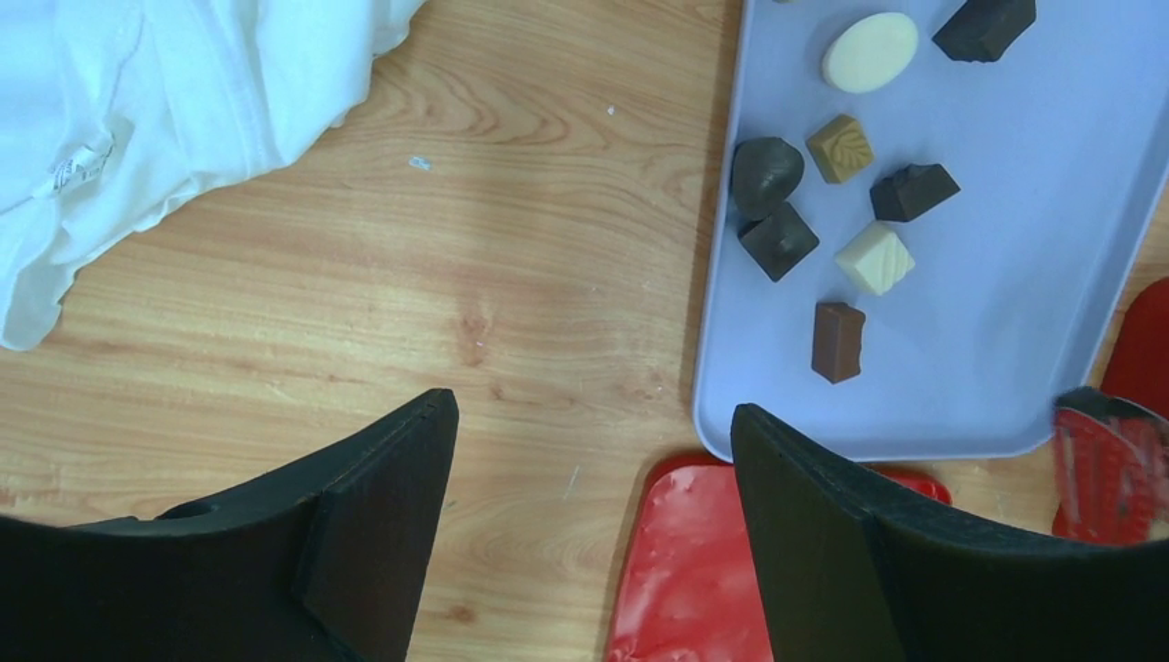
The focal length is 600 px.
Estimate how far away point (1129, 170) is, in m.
0.291
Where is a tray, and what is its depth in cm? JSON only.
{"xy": [1041, 124], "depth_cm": 27.6}
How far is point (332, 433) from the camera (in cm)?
28.6
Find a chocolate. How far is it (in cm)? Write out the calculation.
Location: (838, 317)
Edge pixels: (835, 382), (841, 304)
Size in the image = √((841 - 835)² + (382 - 304)²) = 78 px
True size ≈ 3.8 cm
Depth = focal length × true size / size in the image = 600 × 3.8 / 78 = 29.2 cm
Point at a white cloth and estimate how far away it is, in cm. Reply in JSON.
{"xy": [173, 95], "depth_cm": 17.6}
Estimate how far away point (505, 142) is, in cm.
24.9
